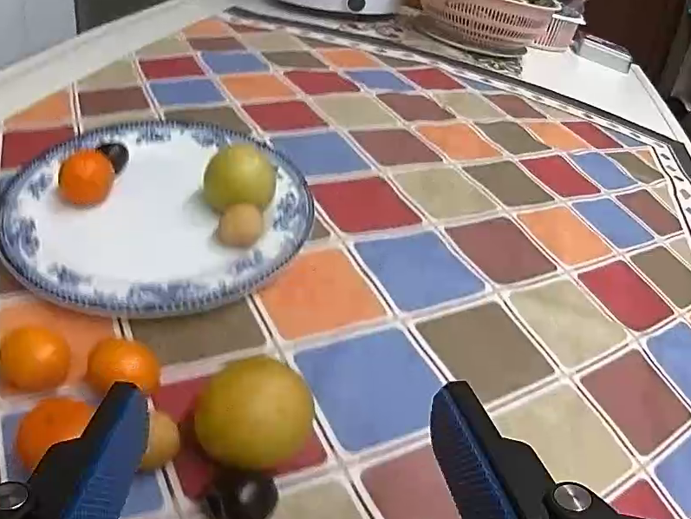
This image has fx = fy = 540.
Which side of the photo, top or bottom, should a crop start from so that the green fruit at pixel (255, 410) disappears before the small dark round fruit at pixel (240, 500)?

top

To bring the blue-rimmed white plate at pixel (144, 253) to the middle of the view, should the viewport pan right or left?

left

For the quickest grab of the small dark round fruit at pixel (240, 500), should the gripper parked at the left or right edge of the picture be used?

left

